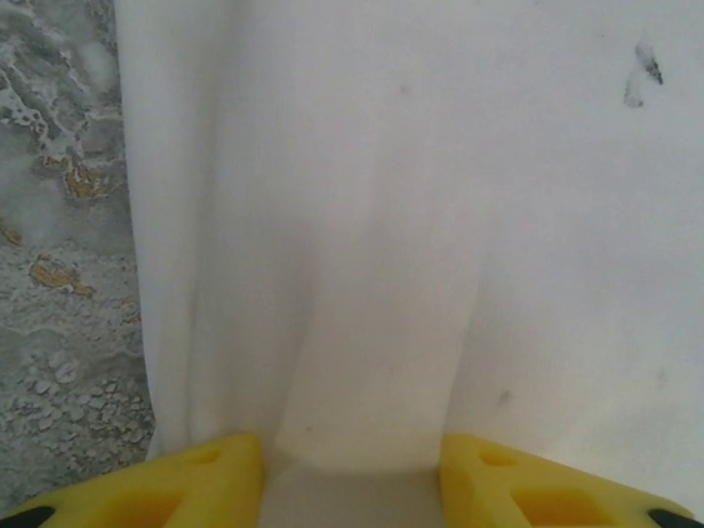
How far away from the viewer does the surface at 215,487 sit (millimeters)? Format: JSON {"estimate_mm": 69}
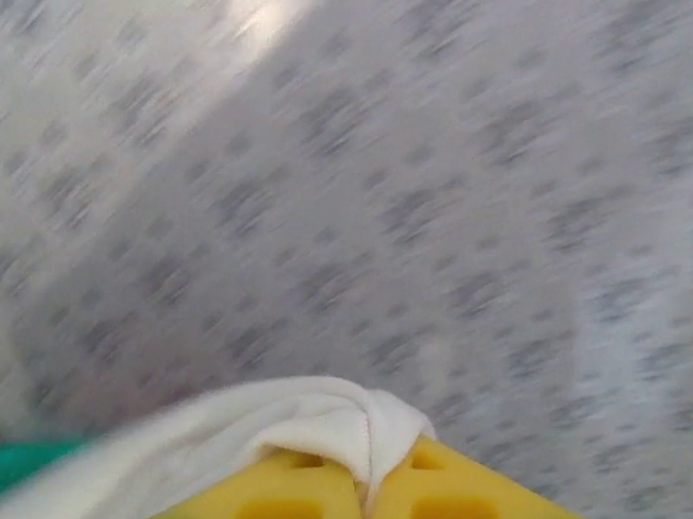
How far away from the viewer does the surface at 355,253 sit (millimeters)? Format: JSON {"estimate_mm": 409}
